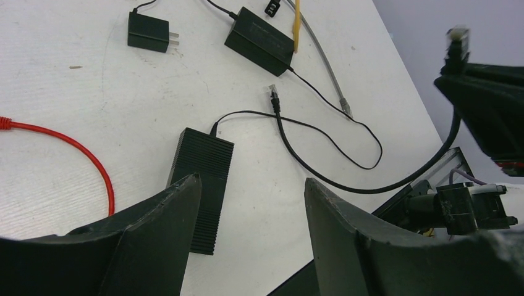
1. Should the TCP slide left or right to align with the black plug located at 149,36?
left
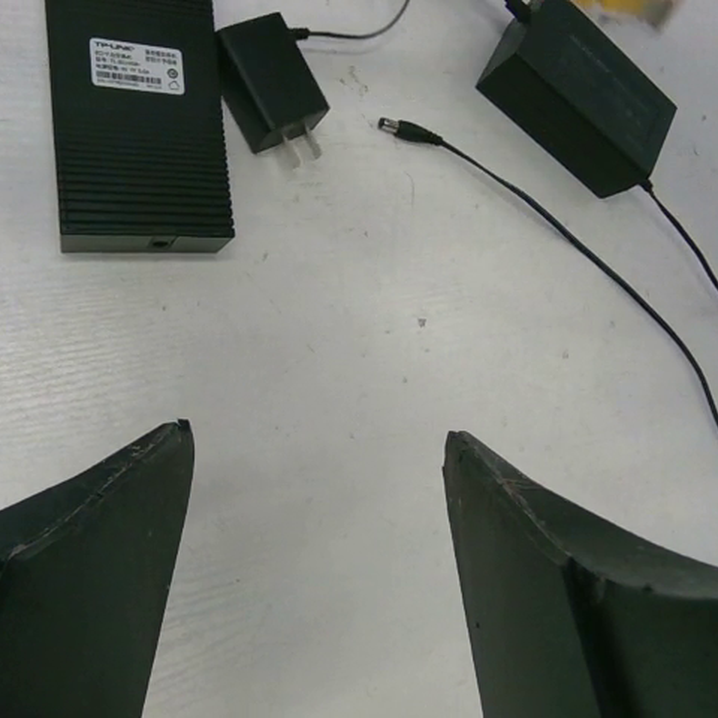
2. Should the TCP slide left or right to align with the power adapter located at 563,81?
right
